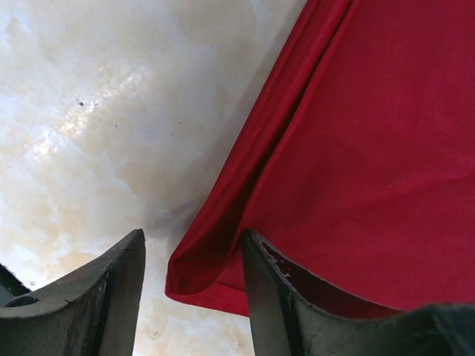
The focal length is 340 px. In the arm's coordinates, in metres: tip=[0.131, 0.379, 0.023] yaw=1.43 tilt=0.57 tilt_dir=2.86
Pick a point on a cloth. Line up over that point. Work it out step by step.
Cloth: at (375, 176)
Going straight down, the gripper lands at: (192, 232)
Error right in the image ≈ 0.082 m
Error up in the image ≈ 0.025 m
Image right, in the arm's axes = (cos(yaw), sin(yaw)) = (cos(1.43), sin(1.43)) = (0.140, 0.990)
Image up, in the arm's axes = (-sin(yaw), cos(yaw)) = (-0.990, 0.140)
Move = error right × image right + error up × image up = 0.082 × (0.140, 0.990) + 0.025 × (-0.990, 0.140) = (-0.013, 0.085) m
Goal = tip + move = (0.131, 0.379) + (-0.013, 0.085) = (0.118, 0.464) m
Length of the move = √((-0.013)² + 0.085²) = 0.086 m
Lined up before moving (within 0.02 m)? 0.086 ≥ 0.02, so no
